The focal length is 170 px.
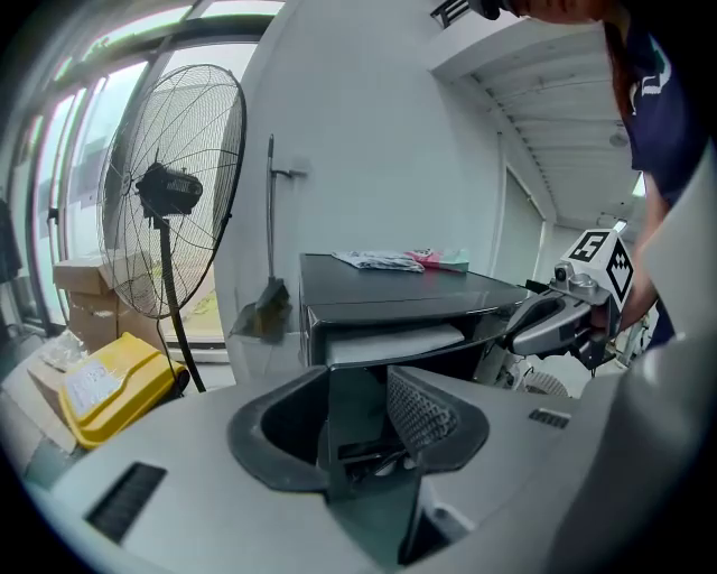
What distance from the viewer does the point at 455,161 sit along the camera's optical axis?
1.068 meters

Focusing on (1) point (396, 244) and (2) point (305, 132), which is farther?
(1) point (396, 244)

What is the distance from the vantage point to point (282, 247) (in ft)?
2.537

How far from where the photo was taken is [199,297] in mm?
1038

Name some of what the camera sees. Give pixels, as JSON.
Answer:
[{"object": "detergent drawer", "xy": [392, 343]}]

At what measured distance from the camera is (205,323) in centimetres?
108.3

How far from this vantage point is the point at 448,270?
527 millimetres

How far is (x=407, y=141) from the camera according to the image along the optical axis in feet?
2.871

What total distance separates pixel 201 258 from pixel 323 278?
80.6 cm

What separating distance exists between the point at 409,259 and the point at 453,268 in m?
0.171

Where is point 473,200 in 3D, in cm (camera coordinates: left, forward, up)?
(-102.2, 124.1, 73.8)

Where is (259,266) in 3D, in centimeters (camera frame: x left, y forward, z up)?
(45.8, 72.8, 8.1)

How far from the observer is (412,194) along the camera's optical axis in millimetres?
989

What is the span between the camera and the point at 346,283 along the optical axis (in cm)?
27.7

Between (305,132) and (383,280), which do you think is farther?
(305,132)

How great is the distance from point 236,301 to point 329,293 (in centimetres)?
74.2

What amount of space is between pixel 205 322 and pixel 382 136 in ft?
6.003

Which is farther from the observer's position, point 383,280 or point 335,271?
point 335,271
